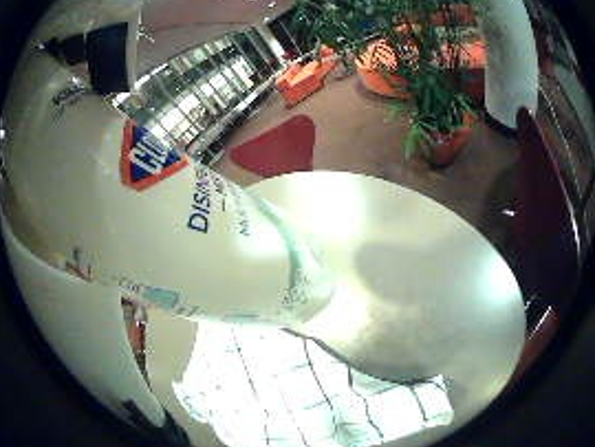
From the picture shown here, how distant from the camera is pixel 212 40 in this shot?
247.1cm

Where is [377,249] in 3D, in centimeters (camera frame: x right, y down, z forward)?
(11.4, 4.3, 23.1)

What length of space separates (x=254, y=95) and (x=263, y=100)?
0.39 m

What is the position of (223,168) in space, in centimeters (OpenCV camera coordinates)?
(-145.6, -100.8, 294.9)

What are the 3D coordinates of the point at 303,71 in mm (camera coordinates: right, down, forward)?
(141, -3714, 2986)

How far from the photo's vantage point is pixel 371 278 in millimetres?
219

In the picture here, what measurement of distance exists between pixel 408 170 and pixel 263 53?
21.913ft

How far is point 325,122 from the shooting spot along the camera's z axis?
2013mm

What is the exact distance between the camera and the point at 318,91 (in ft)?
9.26

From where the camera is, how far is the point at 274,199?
1.368 feet

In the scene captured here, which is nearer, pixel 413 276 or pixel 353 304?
pixel 413 276

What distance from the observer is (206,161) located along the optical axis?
362.1 cm

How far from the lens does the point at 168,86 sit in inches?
104.76

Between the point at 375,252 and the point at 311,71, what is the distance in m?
4.09

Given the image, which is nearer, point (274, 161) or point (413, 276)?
point (413, 276)

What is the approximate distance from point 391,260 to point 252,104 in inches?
225.04

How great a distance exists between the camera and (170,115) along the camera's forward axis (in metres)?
3.16

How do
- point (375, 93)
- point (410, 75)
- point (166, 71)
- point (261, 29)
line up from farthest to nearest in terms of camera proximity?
1. point (261, 29)
2. point (166, 71)
3. point (375, 93)
4. point (410, 75)

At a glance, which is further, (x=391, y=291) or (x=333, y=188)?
(x=333, y=188)

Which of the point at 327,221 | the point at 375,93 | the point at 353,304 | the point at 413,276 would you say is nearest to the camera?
the point at 413,276

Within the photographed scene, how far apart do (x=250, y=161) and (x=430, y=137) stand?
102.7 cm

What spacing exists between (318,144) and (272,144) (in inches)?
53.76

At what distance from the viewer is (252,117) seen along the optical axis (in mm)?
4114
